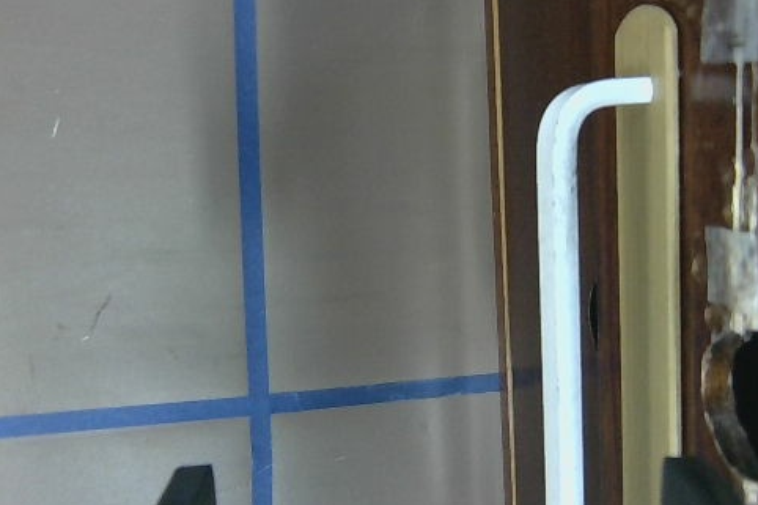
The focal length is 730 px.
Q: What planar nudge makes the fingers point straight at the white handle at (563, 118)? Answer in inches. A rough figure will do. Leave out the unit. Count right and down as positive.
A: +2, -3
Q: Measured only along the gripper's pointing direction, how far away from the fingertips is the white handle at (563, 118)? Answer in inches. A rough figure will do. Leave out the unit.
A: 2
